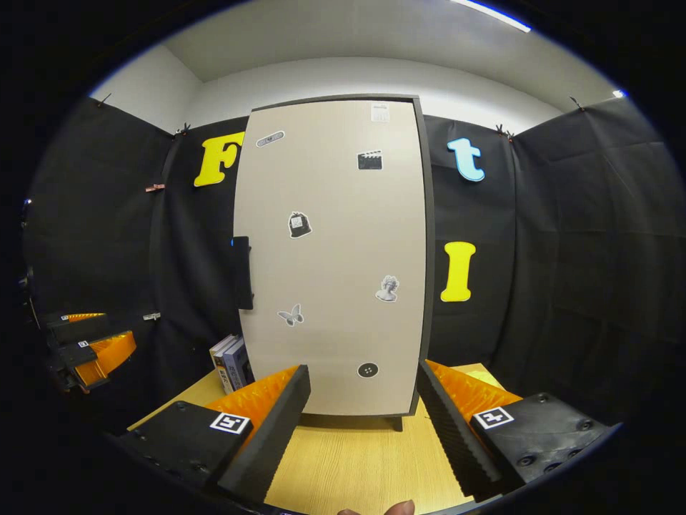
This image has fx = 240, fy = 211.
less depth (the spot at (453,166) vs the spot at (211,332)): the spot at (211,332)
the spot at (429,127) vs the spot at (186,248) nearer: the spot at (186,248)
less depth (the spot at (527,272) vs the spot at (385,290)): the spot at (385,290)
